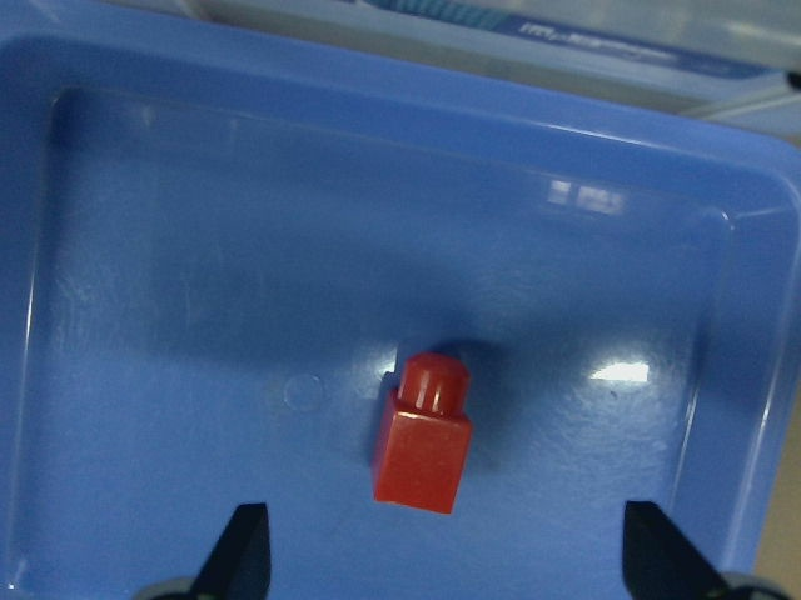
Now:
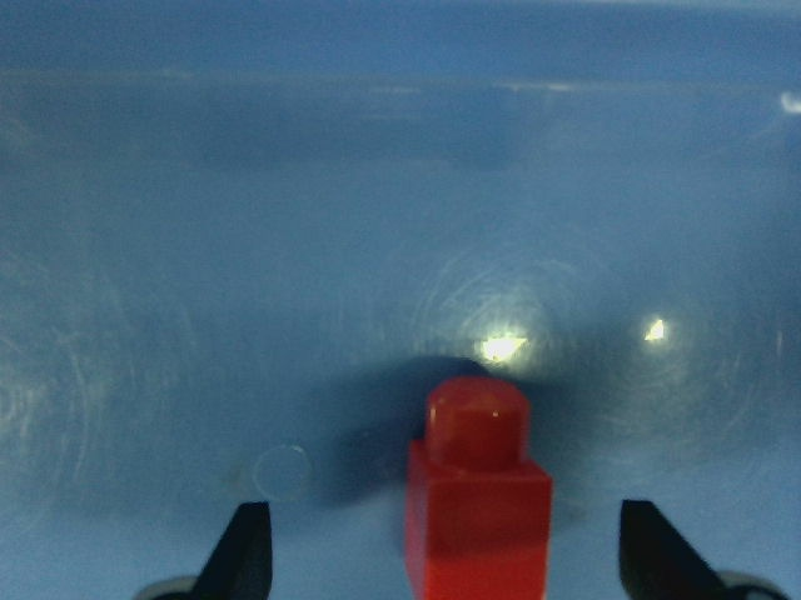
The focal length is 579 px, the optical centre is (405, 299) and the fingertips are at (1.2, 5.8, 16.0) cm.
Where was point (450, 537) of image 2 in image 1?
[400, 455]
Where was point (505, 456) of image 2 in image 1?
[446, 408]
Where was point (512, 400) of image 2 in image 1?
[458, 372]
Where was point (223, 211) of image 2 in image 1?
[300, 215]
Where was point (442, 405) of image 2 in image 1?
[413, 367]
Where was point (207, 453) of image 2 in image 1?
[257, 368]
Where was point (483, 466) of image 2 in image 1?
[431, 412]
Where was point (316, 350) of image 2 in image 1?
[340, 316]
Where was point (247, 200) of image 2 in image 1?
[318, 210]
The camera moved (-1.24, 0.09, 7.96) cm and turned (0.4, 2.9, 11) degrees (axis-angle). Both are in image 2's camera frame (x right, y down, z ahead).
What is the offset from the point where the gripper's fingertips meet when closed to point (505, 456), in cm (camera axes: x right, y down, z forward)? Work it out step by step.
Match in image 1: (446, 408)
Lens distortion: small
Corrected for the turn = (446, 408) rotated by (-0.4, -2.9, -11) degrees = (437, 405)
Disparity in x = 437 - 505 = -68 px
Pixels from centre = 437 - 405 = 32 px
Depth = (focal length · move right - pixels from centre · move ahead) / disparity = (579 · (-1.24) - 32 · 7.96) / (-68) = (-717.96 - 254.72) / (-68) = -972.68 / (-68) = 14.3 cm
Right of the camera = (x - centre x) · depth / focal length = (505 - 405) · 14.3 / 579 = 2.5 cm
Down from the camera = (y - centre y) · depth / focal length = (456 - 299) · 14.3 / 579 = 3.9 cm
Offset = (right, down, depth) - fingertips = (2.5, 3.9, 14.3) - (1.2, 5.8, 16.0) = (1.3, -1.9, -1.7) cm
Between the fingers? no
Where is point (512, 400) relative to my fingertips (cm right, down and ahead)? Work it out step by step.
Match in image 1: (458, 372)
Lens distortion: small
Corrected for the turn = (458, 372) rotated by (-0.4, -2.9, -11) degrees = (442, 367)
Disparity in x = 442 - 512 = -70 px
Pixels from centre = 442 - 405 = 37 px
Depth = (focal length · move right - pixels from centre · move ahead) / disparity = (579 · (-1.24) - 37 · 7.96) / (-70) = (-717.96 - 294.52) / (-70) = -1012.48 / (-70) = 14.5 cm
Right of the camera = (x - centre x) · depth / focal length = (512 - 405) · 14.5 / 579 = 2.7 cm
Down from the camera = (y - centre y) · depth / focal length = (400 - 299) · 14.5 / 579 = 2.5 cm
Offset = (right, down, depth) - fingertips = (2.7, 2.5, 14.5) - (1.2, 5.8, 16.0) = (1.5, -3.3, -1.5) cm
Between the fingers? no
